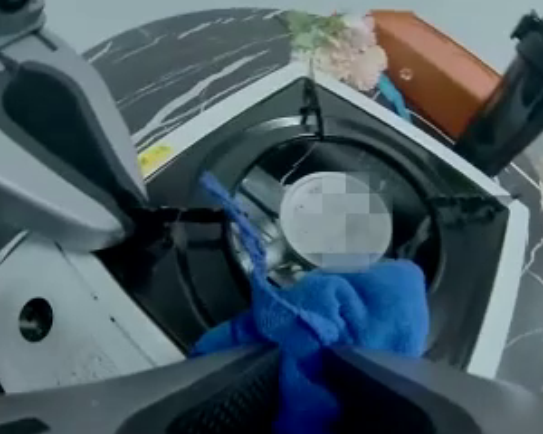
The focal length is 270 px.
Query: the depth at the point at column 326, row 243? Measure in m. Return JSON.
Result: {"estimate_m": 0.153}
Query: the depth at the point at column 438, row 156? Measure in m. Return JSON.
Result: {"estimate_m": 0.195}
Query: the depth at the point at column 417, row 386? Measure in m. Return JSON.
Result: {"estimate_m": 0.065}
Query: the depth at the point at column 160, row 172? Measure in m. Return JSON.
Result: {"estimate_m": 0.169}
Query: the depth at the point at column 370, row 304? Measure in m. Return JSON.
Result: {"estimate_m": 0.106}
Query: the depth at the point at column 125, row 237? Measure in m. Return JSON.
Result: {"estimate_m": 0.123}
